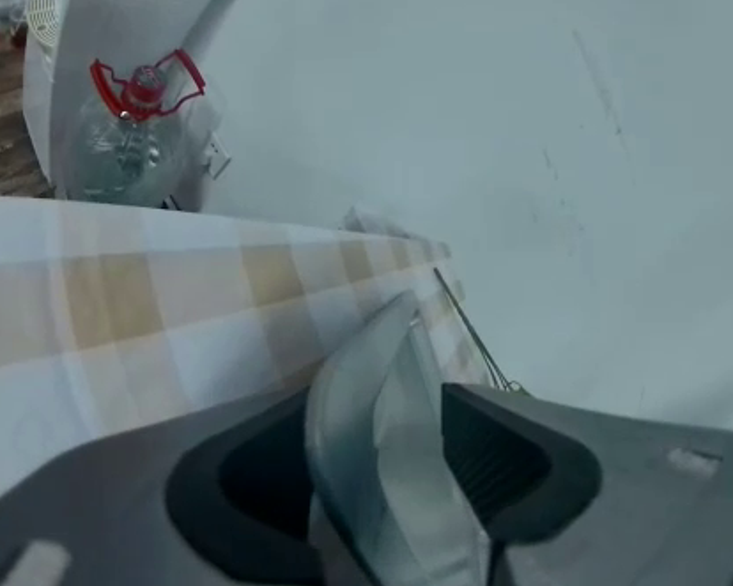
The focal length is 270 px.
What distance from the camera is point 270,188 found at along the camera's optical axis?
513 mm

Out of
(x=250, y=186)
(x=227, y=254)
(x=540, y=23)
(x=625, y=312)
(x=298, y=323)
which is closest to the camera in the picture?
(x=227, y=254)

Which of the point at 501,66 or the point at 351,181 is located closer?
the point at 501,66

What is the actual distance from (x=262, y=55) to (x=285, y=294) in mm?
496

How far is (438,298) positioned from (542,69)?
34.5 centimetres

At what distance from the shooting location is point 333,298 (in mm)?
167

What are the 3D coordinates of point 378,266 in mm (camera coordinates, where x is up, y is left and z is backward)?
(22, -9, -217)

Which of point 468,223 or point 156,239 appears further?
point 468,223

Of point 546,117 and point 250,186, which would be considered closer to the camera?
point 546,117

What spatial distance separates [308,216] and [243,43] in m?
0.369

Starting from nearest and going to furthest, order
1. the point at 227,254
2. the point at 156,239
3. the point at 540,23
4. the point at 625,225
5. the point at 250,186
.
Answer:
1. the point at 156,239
2. the point at 227,254
3. the point at 540,23
4. the point at 625,225
5. the point at 250,186

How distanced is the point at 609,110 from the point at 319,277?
43.9 cm

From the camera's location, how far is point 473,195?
382 mm

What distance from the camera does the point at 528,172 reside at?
0.329 m

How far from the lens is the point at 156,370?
0.083 m

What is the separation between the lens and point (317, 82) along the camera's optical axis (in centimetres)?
35.8

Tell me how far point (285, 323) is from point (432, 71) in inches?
15.34

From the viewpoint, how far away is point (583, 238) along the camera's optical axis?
0.346 metres

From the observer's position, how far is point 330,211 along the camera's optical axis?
1.622ft

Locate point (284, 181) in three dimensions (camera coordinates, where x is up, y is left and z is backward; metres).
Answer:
(0.219, 0.167, -0.492)

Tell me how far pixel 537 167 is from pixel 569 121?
0.082 meters

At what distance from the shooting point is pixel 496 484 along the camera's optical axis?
69 millimetres

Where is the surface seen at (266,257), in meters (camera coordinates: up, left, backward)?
(0.018, 0.052, -0.134)
